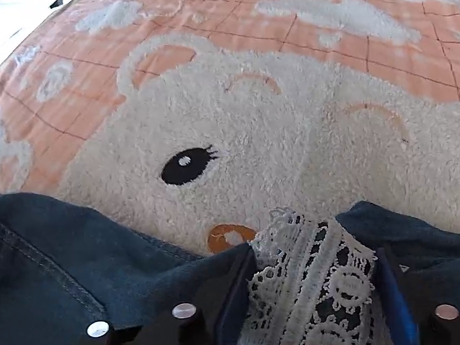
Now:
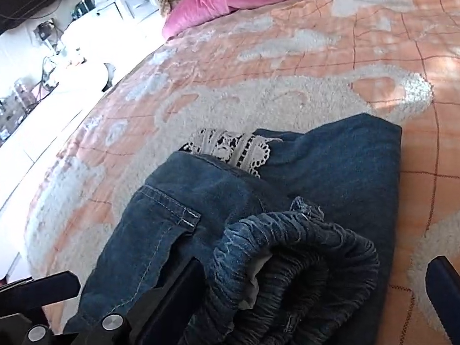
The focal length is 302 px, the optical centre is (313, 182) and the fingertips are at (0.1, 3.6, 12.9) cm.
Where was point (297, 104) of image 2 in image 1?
[395, 138]
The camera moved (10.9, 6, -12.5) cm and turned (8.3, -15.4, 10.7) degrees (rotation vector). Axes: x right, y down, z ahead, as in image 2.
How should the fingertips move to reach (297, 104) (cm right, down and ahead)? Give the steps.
In image 1: (395, 138)
Lens distortion: small
With the camera's turn undone = (395, 138) rotated by (-8.3, 15.4, -10.7) degrees = (482, 156)
Shift in x = 482 − 297 = 185 px
Pixels from centre = 482 − 313 = 169 px
Depth = (focal length × move right − pixels from centre × move ahead) / shift = (302 × 10.9 − 169 × (-12.5)) / 185 = (3291.8 − (-2112.5)) / 185 = 5404.3 / 185 = 29.2 cm
Right of the camera ≈ -1.6 cm
Down from the camera ≈ -7.7 cm
Offset = (right, down, depth) − fingertips = (-1.6, -7.7, 29.2) − (0.1, 3.6, 12.9) = (-1.7, -11.3, 16.3) cm
Between the fingers? no
